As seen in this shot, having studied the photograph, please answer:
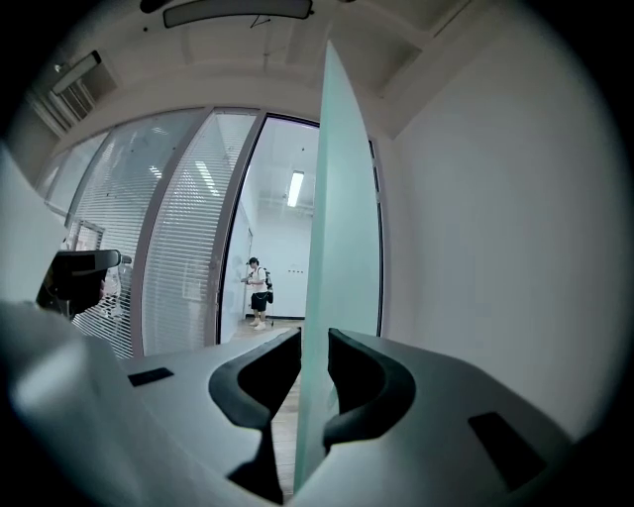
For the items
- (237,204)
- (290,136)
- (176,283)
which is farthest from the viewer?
(290,136)

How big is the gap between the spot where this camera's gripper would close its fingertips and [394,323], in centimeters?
97.5

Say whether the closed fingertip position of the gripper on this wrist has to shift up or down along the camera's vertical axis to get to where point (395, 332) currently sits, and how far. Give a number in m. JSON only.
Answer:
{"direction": "down", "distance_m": 0.445}

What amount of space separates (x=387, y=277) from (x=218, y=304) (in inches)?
37.85

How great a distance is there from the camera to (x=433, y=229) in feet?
2.67

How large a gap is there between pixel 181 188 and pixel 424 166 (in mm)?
1604

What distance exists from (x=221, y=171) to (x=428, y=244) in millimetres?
1359

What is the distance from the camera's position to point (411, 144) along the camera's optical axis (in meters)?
0.95

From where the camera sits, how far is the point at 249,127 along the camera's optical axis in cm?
80.9

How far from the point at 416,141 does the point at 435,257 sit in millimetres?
963

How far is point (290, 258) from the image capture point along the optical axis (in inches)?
168.86

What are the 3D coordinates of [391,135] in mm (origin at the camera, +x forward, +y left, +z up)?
(1180, -782, 1225)

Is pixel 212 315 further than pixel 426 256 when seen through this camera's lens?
No

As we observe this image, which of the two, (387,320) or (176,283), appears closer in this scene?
(176,283)

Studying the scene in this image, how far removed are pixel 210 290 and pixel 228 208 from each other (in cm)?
42.1

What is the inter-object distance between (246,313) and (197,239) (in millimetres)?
3575

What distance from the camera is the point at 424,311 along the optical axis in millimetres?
805

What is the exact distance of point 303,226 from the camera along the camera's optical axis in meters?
4.58

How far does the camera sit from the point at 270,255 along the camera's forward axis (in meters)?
4.15

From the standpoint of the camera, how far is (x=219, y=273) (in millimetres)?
646

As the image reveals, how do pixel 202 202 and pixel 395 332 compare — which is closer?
pixel 202 202

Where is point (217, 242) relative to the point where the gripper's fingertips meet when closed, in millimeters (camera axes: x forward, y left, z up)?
(546, 469, 117)

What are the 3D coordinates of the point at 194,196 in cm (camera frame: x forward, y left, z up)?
(65.8, 66.0, 32.2)

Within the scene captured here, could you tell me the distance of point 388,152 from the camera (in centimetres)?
109.7

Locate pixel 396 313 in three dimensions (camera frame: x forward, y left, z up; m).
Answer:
(0.854, -0.525, -0.375)

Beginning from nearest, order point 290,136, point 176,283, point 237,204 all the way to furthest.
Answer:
point 176,283 < point 237,204 < point 290,136

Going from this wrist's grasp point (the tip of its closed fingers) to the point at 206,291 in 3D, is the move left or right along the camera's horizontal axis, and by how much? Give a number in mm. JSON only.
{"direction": "left", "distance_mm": 513}
